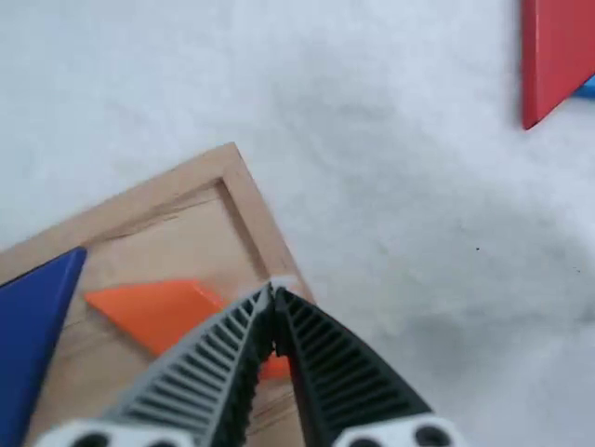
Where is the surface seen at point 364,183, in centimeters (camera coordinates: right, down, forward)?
(2.7, -1.8, 17.1)

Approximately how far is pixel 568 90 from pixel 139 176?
0.182 metres

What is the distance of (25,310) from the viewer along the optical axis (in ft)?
0.500

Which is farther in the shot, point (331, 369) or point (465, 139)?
point (465, 139)

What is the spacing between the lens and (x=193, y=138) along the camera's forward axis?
167 millimetres

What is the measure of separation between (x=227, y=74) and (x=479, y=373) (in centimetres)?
15.2

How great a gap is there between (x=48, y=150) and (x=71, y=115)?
0.016 meters

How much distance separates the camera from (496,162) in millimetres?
174

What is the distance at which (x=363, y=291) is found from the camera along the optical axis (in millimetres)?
165

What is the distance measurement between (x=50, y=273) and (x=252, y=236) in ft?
0.245

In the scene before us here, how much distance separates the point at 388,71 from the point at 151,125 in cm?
9.9

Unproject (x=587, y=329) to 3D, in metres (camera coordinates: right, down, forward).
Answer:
(0.112, 0.039, 0.162)

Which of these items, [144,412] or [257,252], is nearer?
[144,412]

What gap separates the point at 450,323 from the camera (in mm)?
162

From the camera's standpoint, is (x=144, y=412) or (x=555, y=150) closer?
(x=144, y=412)

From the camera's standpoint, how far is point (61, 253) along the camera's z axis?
0.521 ft

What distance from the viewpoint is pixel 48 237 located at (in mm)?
160

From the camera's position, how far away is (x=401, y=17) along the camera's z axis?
0.176 metres

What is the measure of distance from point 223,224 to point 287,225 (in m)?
0.025

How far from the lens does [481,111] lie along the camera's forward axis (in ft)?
0.586

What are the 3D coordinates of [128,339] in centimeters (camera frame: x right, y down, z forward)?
(-6.3, 4.2, 15.6)
